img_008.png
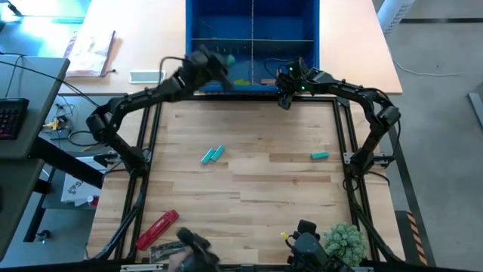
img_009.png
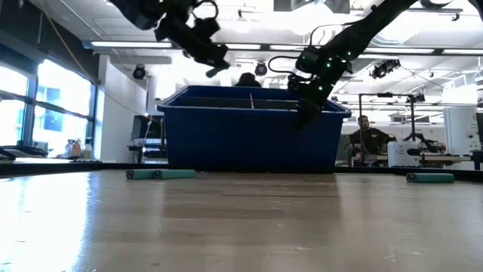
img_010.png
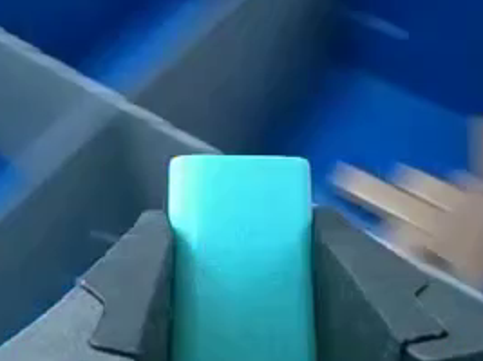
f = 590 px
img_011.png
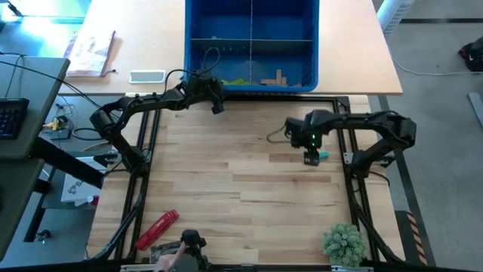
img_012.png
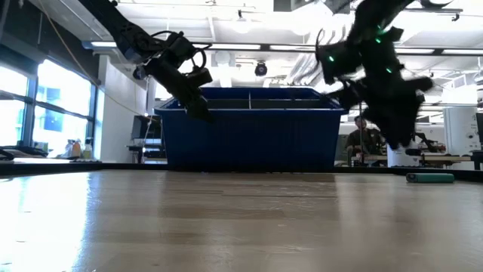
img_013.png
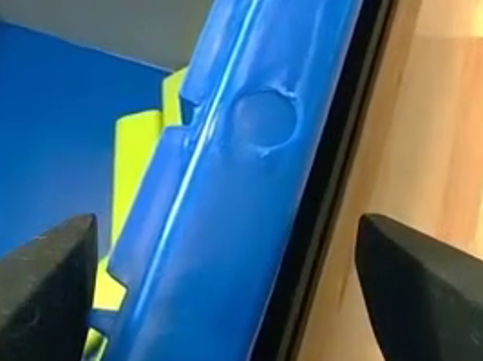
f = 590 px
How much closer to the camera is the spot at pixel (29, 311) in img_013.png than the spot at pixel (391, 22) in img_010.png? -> 40.5 cm.
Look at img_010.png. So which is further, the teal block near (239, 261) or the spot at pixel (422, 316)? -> The teal block near (239, 261).
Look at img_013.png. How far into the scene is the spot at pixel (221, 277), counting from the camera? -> 8.3 cm.
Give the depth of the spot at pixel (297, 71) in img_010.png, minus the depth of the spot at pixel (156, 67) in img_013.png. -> 15.7 cm.
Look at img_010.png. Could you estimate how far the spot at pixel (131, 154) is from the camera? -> 31.0 cm.
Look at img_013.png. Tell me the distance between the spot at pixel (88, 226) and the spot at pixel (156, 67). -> 23.0 cm.
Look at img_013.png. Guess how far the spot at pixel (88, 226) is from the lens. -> 9.6 cm.
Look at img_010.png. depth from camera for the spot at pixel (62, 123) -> 33.8 cm.
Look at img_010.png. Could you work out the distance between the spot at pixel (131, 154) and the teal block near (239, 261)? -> 22.0 cm.
